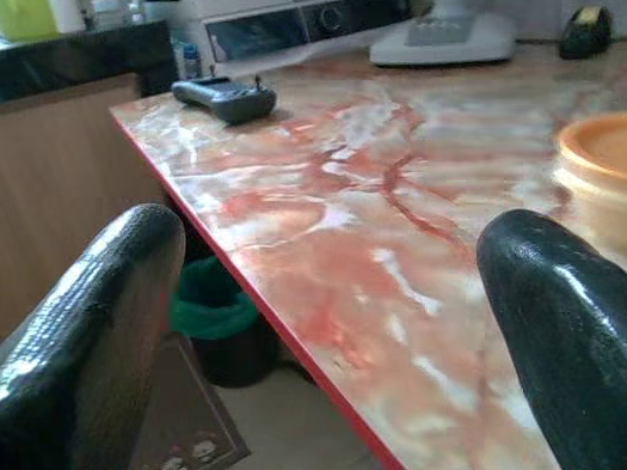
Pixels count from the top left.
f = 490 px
Estimate the camera's range to the spot at 376,75. Measure in meters.
Answer:
approximately 0.743 m
Does the spot at 459,365 lie farther from the camera than the spot at 426,441?
Answer:
yep
In the actual world, the spot at 148,365 is how far from the spot at 459,365 (meters)?
Answer:
approximately 0.194 m
How far is the spot at 394,61 from me, looking through this camera (meters)?
Answer:
approximately 0.751 m
Distance of the spot at 410,406 from the lens (meters)?
Answer:
approximately 0.229 m
Need depth of the spot at 148,365 from the camera. Measure in meters.
Answer:
approximately 0.084 m
